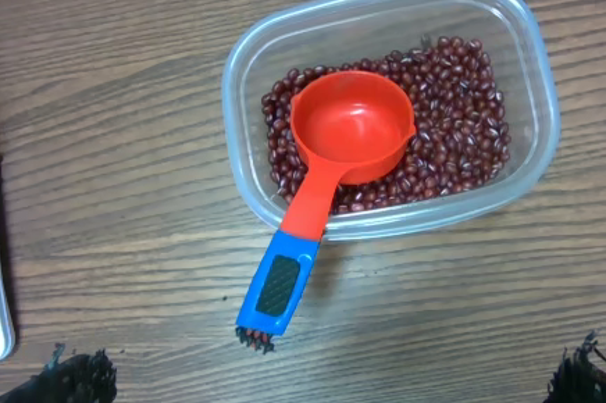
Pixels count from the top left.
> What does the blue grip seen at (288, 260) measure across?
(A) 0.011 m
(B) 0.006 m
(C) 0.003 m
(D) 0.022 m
D
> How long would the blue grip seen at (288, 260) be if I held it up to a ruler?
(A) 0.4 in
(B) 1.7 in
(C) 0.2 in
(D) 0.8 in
B
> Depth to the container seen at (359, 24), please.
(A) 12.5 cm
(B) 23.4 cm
B
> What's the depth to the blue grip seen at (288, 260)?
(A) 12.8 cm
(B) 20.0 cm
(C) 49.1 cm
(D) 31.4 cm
B
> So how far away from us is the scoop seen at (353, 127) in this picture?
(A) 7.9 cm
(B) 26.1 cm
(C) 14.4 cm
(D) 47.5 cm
B
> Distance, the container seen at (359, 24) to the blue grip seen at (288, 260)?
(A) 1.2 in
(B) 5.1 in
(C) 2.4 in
B
